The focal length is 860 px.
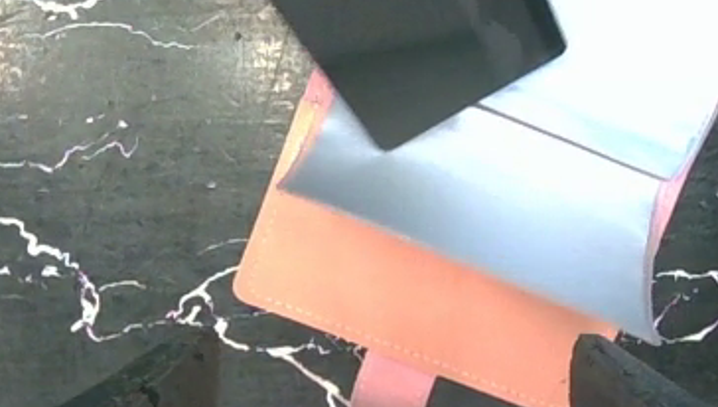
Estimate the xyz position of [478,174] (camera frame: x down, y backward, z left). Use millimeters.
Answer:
(-7, -227, -32)

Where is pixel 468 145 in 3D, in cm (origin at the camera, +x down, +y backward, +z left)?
(-1.5, -22.7, -2.9)

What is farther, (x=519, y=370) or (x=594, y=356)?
(x=519, y=370)

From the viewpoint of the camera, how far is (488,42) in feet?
0.661

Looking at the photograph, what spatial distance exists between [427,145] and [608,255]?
0.057 m

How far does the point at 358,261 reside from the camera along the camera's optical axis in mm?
235

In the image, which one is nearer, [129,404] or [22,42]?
[129,404]

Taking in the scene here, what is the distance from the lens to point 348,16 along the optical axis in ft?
0.621

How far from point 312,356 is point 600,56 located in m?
0.116

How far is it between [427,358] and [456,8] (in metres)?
0.099

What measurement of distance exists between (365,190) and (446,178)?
0.071 ft

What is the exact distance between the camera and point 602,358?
126 millimetres

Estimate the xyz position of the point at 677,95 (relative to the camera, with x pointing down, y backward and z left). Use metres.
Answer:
(-0.027, -0.214, -0.081)

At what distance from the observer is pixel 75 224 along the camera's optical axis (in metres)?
0.247

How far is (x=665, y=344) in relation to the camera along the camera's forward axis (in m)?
0.241

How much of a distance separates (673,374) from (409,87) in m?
0.116

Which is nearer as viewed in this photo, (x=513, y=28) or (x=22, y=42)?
(x=513, y=28)

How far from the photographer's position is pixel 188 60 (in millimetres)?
238

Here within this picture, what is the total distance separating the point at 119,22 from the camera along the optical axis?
23.7 centimetres

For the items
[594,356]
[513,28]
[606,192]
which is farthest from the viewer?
[606,192]

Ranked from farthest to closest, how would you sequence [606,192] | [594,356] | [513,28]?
[606,192], [513,28], [594,356]

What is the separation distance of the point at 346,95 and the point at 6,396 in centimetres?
14.2

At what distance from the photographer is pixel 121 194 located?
0.804 ft
